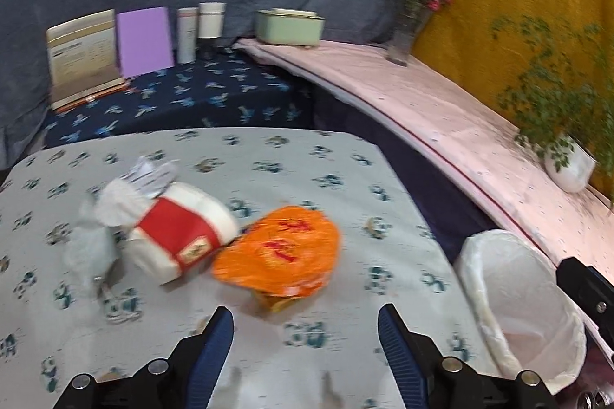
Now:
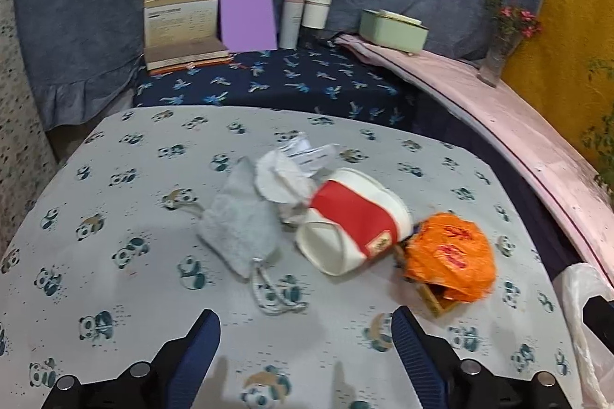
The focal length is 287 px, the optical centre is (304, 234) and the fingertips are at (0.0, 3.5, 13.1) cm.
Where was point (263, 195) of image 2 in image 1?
[101, 222]
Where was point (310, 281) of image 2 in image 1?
[147, 291]
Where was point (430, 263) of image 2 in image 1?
[238, 263]
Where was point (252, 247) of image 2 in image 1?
[93, 268]
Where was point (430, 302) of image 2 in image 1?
[259, 301]
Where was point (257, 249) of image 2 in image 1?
[96, 270]
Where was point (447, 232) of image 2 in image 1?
[280, 227]
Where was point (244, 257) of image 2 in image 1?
[89, 278]
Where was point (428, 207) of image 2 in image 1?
[280, 202]
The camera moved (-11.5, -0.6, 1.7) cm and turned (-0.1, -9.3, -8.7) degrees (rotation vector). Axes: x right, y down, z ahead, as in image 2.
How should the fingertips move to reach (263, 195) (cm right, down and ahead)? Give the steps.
In image 1: (101, 222)
Lens distortion: too large to triangulate
Depth ~ 23.0 cm
Right of the camera = (x - centre x) * depth / focal length = (263 - 304) * 23.0 / 287 = -3.3 cm
Down from the camera = (y - centre y) * depth / focal length = (195 - 234) * 23.0 / 287 = -3.1 cm
Offset = (right, down, depth) - fingertips = (-3.3, -3.1, 23.0) - (0.0, 3.5, 13.1) = (-3.3, -6.6, 9.9) cm
Between the fingers? no
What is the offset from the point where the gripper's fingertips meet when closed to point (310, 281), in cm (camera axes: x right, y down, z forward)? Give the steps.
In image 1: (147, 291)
Lens distortion: too large to triangulate
Depth ~ 23.0 cm
Right of the camera = (x - centre x) * depth / focal length = (310 - 304) * 23.0 / 287 = 0.5 cm
Down from the camera = (y - centre y) * depth / focal length = (281 - 234) * 23.0 / 287 = 3.8 cm
Offset = (right, down, depth) - fingertips = (0.5, 3.8, 23.0) - (0.0, 3.5, 13.1) = (0.5, 0.3, 9.9) cm
Between the fingers? no
